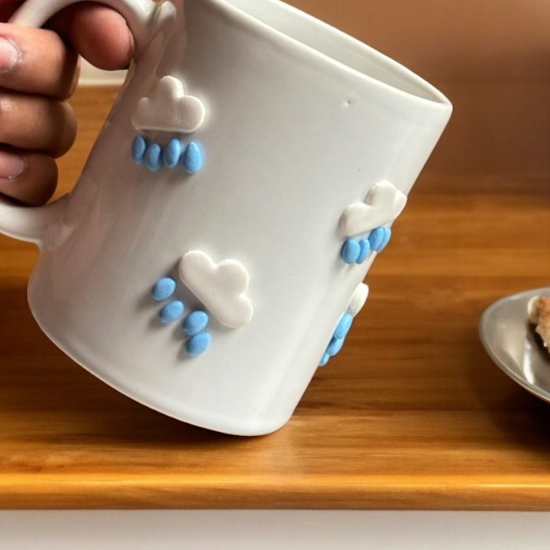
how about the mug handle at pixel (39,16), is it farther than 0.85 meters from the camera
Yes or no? no
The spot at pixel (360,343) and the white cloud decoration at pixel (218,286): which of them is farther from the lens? That's the spot at pixel (360,343).
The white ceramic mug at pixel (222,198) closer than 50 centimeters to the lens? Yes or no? yes
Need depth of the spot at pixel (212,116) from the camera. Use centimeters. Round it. About 33 centimeters from the camera.
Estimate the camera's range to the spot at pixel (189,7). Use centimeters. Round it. Its depth is about 33 centimeters.
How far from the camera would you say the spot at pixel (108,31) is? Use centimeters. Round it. Around 41 centimeters.
